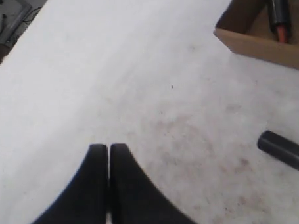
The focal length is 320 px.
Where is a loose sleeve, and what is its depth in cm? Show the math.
Pixel: (284, 149)
Edges: (279, 160), (289, 140)
Size in the image = √((289 − 279)² + (160 − 140)²) = 22 px
Physical size ≈ 1.7 cm
Depth = focal length × physical size / size in the image = 320 × 1.7 / 22 = 24.7 cm
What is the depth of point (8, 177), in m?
0.481
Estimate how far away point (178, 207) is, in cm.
28.6
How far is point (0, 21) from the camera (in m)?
2.963
